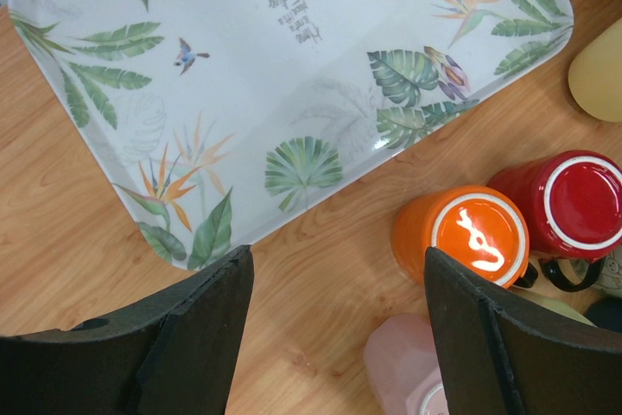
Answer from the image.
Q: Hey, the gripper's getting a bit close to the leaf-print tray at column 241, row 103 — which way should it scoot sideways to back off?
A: right
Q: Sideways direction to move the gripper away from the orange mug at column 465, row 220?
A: left
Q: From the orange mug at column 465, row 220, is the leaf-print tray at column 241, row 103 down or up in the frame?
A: up
